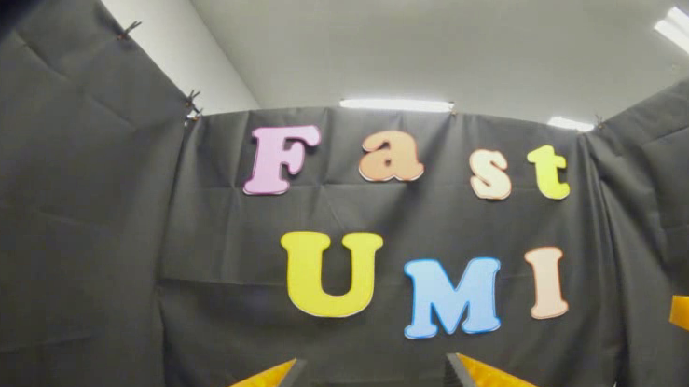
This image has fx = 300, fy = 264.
Out of the point at (160, 165) and the point at (207, 68), closest to the camera is the point at (160, 165).
Along the camera's viewing axis, the point at (539, 298) is 36.1 inches out.
From where the picture was taken, the point at (574, 100) is about 98.1 inches away.
In the depth comparison of the point at (333, 214) and the point at (442, 59), the closer one is the point at (333, 214).
Between the point at (333, 214) and the point at (207, 68), the distance is 90.0 inches.
